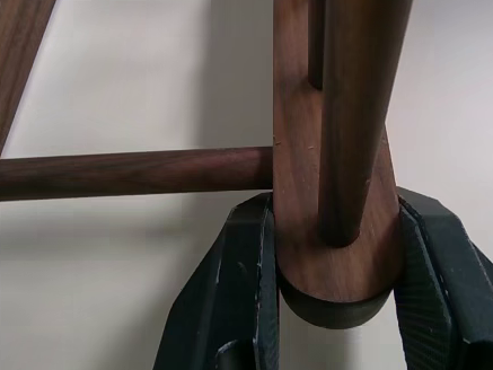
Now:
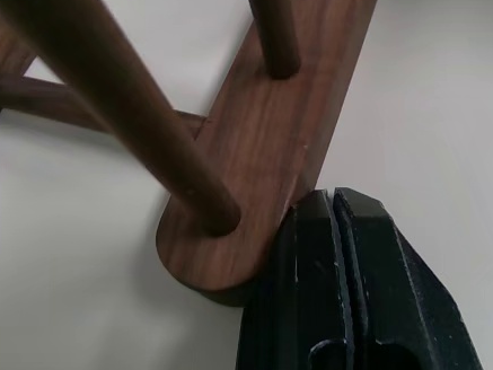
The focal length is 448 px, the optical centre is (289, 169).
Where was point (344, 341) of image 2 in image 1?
on the gripper
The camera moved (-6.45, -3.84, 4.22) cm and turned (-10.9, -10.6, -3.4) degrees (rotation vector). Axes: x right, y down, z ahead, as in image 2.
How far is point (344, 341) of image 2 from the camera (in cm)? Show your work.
Match in image 1: it moves with the camera, so can't triangulate
Depth by eye ≈ 5.7 cm
